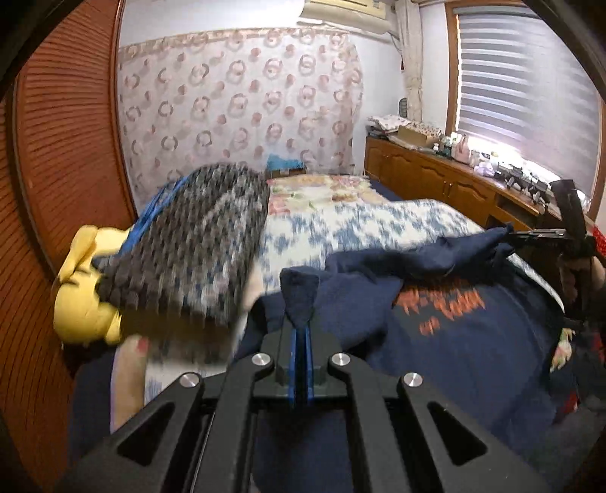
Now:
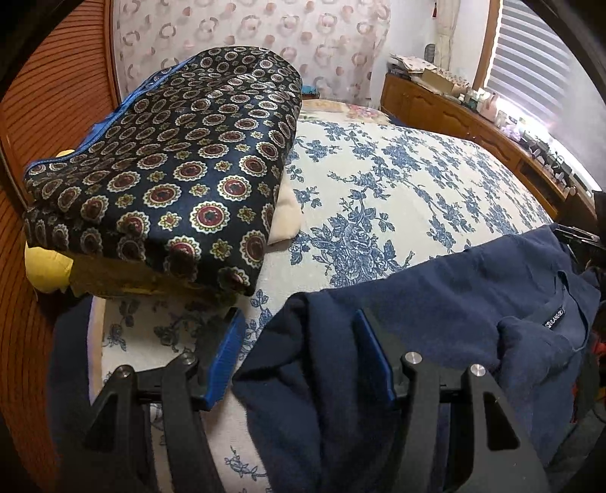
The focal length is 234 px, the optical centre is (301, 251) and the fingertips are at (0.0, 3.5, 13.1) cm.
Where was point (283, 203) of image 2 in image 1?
[247, 288]
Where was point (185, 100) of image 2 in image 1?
[190, 223]
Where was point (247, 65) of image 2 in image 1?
[228, 183]
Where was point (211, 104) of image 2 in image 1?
[206, 225]
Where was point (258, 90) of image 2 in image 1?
[235, 209]
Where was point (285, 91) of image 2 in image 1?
[254, 205]
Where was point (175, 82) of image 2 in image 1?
[180, 200]
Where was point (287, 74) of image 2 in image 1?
[257, 186]
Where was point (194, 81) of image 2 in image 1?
[193, 201]
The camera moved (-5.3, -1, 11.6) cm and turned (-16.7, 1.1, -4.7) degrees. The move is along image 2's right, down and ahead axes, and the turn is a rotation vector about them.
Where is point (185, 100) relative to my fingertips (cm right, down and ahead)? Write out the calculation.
Match in image 1: (190, 223)
Lens distortion: too large to triangulate
Estimated depth: about 14.5 cm
Right of the camera: about -9.5 cm
Down from the camera: about -12.5 cm
From the fingertips = (right, down, depth) - fingertips = (-9.5, -12.5, 14.5) - (0.0, 3.5, 13.1) = (-9.5, -16.0, 1.4) cm
Between the fingers? no
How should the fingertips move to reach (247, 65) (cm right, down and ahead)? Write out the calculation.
Match in image 1: (228, 183)
Lens distortion: too large to triangulate
Estimated depth: about 20.2 cm
Right of the camera: about -6.3 cm
Down from the camera: about -21.6 cm
From the fingertips = (right, down, depth) - fingertips = (-6.3, -21.6, 20.2) - (0.0, 3.5, 13.1) = (-6.3, -25.1, 7.1) cm
Between the fingers? no
